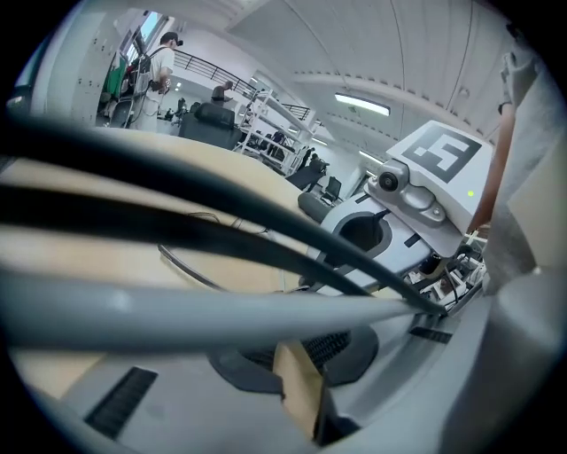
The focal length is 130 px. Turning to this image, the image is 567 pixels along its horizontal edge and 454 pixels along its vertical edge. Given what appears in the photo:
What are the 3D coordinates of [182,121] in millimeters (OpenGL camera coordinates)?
(-850, 873, -772)

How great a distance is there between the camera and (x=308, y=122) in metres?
3.718

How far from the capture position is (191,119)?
2.579ft

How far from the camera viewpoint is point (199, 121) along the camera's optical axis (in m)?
0.827

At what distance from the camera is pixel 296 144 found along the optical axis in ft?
12.714

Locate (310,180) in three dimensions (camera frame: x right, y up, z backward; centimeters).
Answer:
(28.3, 52.0, -146.0)

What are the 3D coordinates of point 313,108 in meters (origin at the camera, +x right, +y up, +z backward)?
(0.896, 3.825, -3.475)

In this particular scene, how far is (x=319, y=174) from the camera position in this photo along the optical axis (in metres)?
1.485

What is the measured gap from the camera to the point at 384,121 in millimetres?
2264

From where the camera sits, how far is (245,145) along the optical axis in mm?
2639

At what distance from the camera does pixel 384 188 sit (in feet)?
0.367

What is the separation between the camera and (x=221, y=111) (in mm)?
854

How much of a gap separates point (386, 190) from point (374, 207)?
21 mm
